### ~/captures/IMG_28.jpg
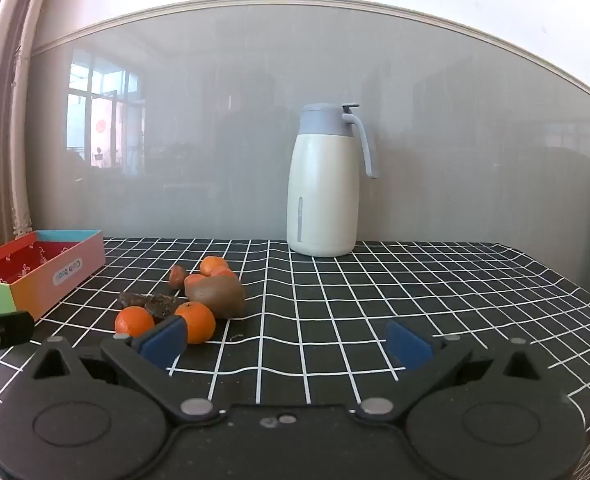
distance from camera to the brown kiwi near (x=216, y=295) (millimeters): 300
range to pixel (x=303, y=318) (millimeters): 324
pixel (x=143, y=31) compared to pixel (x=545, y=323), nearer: pixel (x=545, y=323)
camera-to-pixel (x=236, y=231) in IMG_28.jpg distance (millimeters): 623
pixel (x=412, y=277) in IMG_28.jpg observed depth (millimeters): 442
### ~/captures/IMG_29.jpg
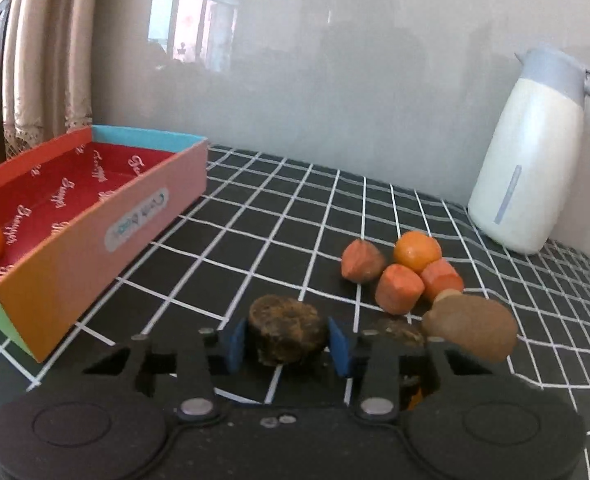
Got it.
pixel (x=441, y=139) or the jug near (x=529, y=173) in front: jug near (x=529, y=173)
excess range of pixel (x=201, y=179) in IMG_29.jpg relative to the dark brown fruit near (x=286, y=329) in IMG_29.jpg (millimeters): 157
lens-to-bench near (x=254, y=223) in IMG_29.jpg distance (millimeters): 264
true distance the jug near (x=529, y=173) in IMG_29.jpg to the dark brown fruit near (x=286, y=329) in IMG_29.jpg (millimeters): 326
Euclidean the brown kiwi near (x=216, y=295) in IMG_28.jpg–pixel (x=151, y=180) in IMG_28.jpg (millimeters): 413
